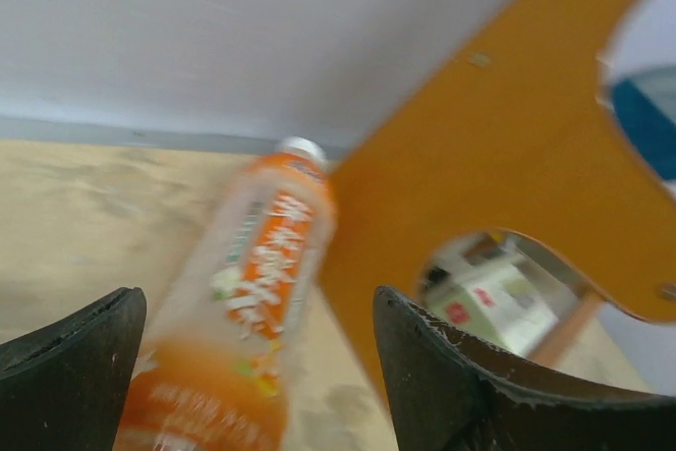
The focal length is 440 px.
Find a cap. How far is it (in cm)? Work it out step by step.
Pixel: (295, 145)
Edges: (281, 141), (324, 157)
Size in pixels = √((324 - 281)² + (157 - 141)²) = 46 px
Real size ≈ 2.8 cm
Depth = focal length · real size / size in pixels = 440 · 2.8 / 46 = 26.8 cm
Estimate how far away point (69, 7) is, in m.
0.197
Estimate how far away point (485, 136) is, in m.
0.208
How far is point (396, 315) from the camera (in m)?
0.120
